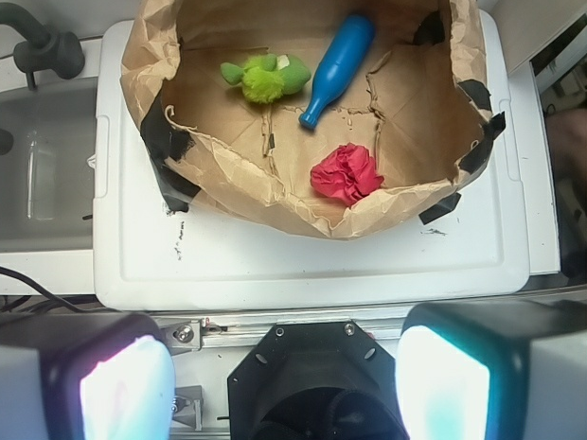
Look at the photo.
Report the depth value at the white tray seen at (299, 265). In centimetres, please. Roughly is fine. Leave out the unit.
29
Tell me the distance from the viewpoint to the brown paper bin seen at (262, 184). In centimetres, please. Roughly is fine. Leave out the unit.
17
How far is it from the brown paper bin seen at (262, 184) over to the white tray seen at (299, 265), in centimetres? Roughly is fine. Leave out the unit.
14
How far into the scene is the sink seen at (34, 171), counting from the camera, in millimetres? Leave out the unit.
305
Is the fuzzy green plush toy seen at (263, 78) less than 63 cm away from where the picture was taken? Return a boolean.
true
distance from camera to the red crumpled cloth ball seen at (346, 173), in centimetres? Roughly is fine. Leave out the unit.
27
